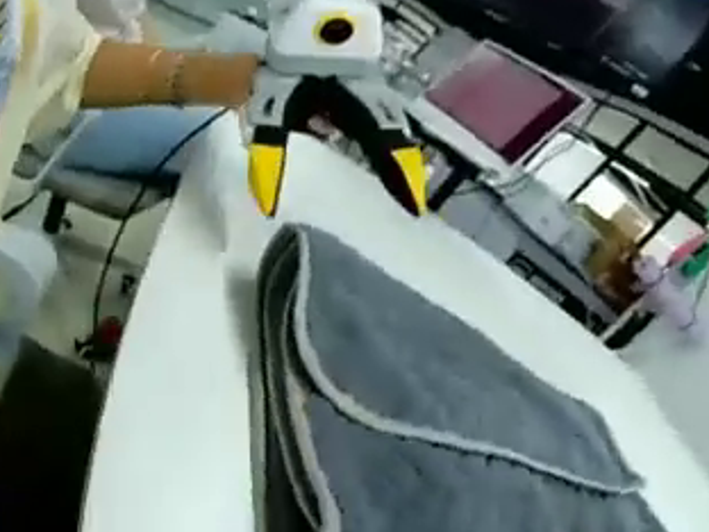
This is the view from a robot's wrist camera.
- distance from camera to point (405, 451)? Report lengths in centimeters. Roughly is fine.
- 19 cm or so.
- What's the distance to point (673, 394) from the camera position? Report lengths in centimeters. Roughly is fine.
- Close to 229 cm.
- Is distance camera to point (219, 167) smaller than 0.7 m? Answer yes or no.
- Yes.
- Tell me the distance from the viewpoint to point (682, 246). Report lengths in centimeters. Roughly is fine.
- It's roughly 223 cm from the lens.
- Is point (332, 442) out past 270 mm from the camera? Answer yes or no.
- No.
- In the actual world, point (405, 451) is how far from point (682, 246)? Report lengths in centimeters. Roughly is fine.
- They're about 272 cm apart.
